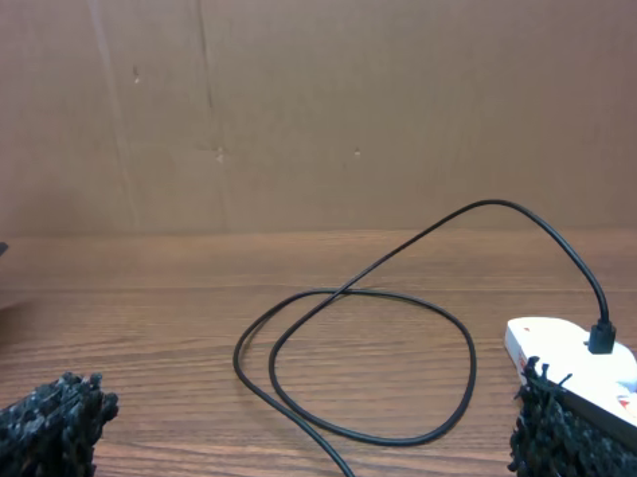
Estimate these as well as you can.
[INFO] the strip at pixel [573, 355] horizontal side vs hand: right
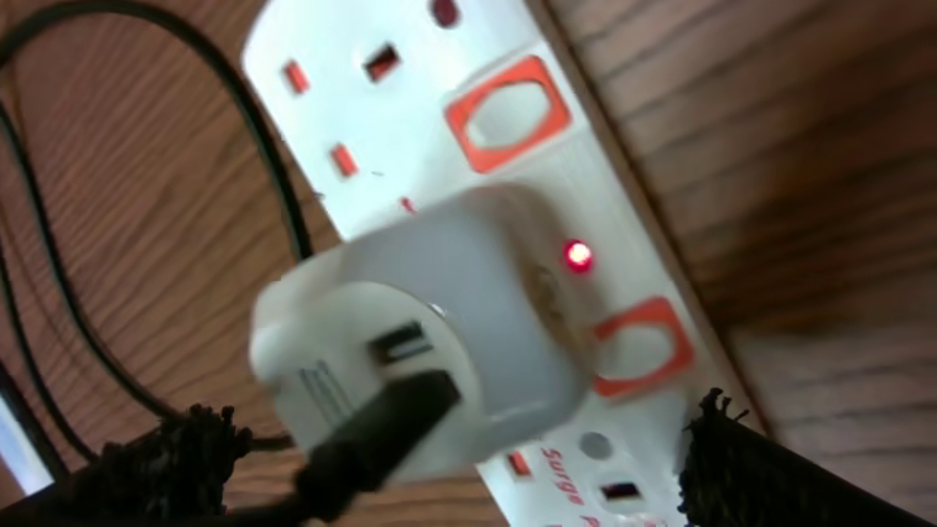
[INFO] the socket at pixel [643, 220] horizontal side vs hand: right
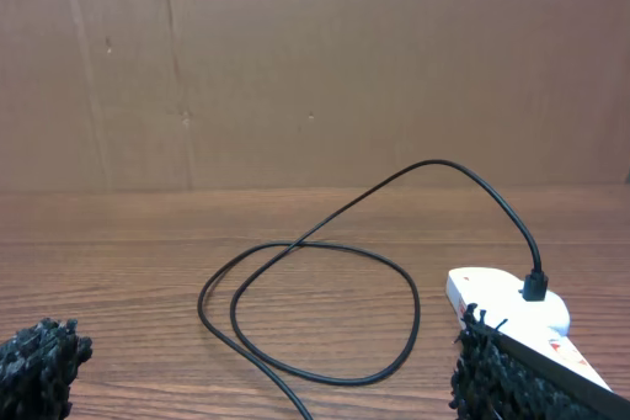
[INFO] the socket at pixel [503, 298] horizontal side vs hand: right
